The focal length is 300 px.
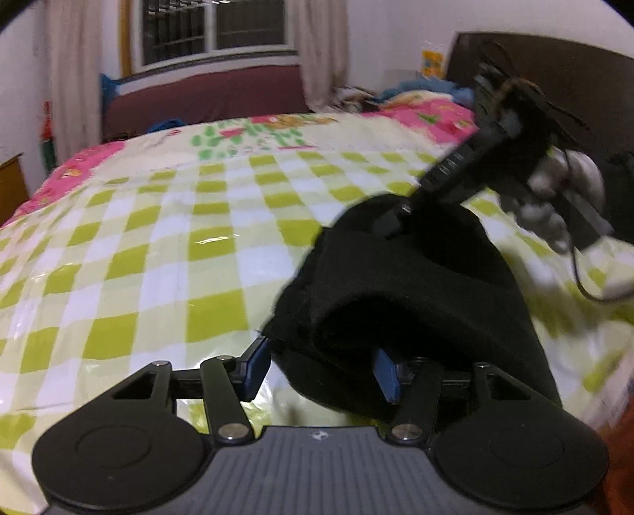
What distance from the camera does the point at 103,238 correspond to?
0.341m

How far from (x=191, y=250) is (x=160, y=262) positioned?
3.9 cm

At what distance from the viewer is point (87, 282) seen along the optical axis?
0.271 metres

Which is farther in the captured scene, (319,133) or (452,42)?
(452,42)

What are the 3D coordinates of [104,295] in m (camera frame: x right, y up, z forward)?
(-0.231, -0.024, 0.257)

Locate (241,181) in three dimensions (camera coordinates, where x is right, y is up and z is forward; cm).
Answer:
(-14.0, 16.6, 50.5)

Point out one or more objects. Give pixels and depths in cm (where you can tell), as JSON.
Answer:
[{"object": "dark headboard", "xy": [555, 79]}, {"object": "black pants", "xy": [412, 285]}, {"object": "dark red bench", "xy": [206, 99], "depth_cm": 172.0}]

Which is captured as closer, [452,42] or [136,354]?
[136,354]

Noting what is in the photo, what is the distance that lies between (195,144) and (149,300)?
708 millimetres

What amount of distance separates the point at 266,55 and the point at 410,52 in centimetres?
117.1

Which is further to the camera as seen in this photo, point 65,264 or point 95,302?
point 65,264

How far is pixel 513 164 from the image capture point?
0.613 feet

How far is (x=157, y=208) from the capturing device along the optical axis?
0.401 meters

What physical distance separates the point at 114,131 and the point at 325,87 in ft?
5.244

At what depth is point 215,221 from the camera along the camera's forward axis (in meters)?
0.372

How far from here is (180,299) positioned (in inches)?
10.23

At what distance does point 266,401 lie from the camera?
0.186 metres

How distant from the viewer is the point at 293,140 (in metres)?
0.750
